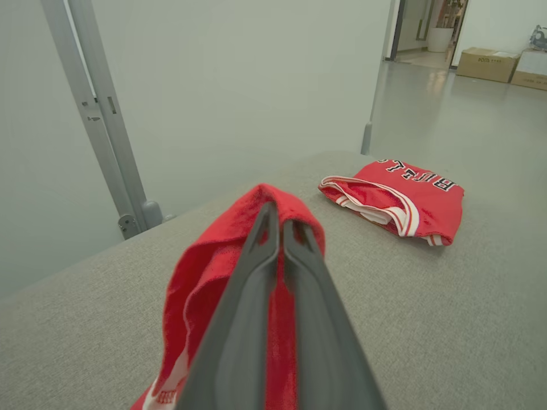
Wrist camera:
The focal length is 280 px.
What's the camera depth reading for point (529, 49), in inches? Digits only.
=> 100.8
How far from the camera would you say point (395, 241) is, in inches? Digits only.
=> 14.2
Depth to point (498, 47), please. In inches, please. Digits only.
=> 108.7
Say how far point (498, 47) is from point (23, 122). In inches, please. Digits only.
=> 153.9
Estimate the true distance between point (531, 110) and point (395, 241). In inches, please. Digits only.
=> 111.0
